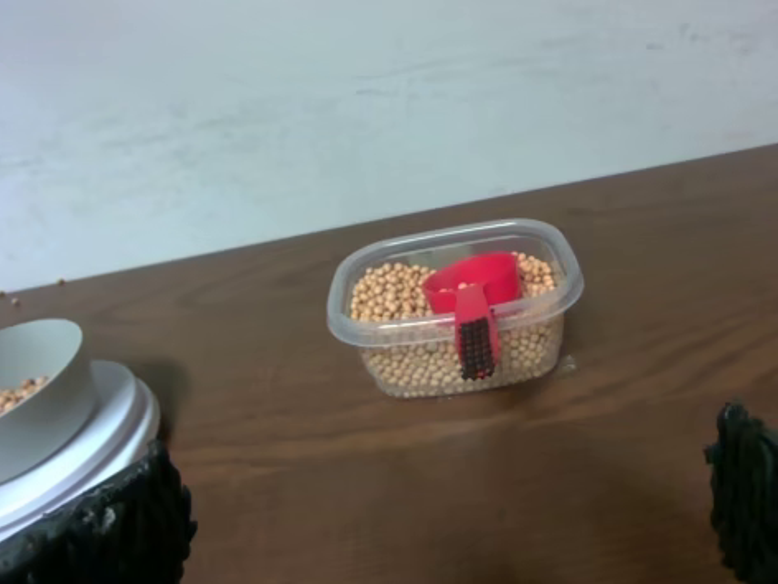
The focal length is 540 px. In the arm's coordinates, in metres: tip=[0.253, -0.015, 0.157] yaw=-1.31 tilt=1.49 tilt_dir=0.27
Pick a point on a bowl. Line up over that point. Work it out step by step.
Bowl: pixel (30, 350)
Spot straight below the gripper: below the image
Error right in the image ≈ -0.296 m
Error up in the image ≈ 0.231 m
Image right, in the arm's axes = (cos(yaw), sin(yaw)) = (cos(-1.31), sin(-1.31)) = (0.258, -0.966)
Image up, in the arm's axes = (-sin(yaw), cos(yaw)) = (0.966, 0.258)
Move = error right × image right + error up × image up = -0.296 × (0.258, -0.966) + 0.231 × (0.966, 0.258) = (0.147, 0.346) m
Goal = tip + move = (0.253, -0.015) + (0.147, 0.346) = (0.400, 0.331) m
Distance to move = √(0.147² + 0.346²) = 0.376 m
Lined up before moving (within 0.02 m)? 0.376 ≥ 0.02, so no
